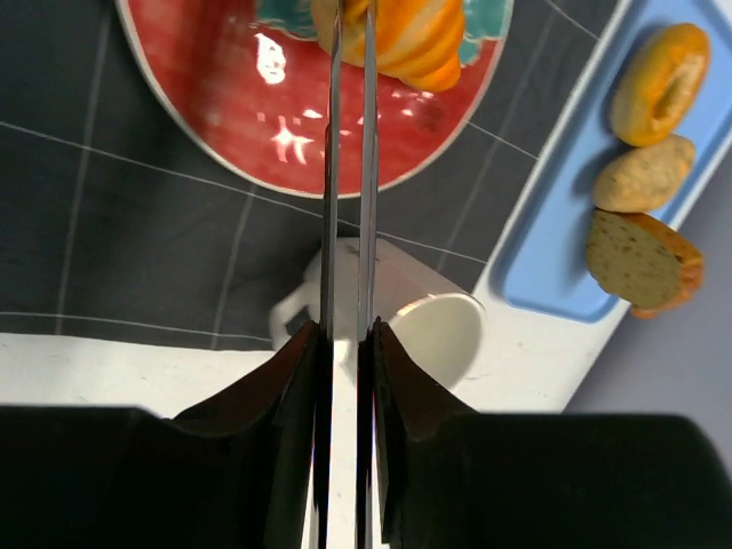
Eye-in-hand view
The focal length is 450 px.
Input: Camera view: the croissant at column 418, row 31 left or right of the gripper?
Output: right
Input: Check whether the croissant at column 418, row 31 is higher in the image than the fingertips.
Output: yes
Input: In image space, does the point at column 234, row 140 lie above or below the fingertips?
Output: above
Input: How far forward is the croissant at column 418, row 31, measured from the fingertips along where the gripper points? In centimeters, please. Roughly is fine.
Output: around 13 centimeters
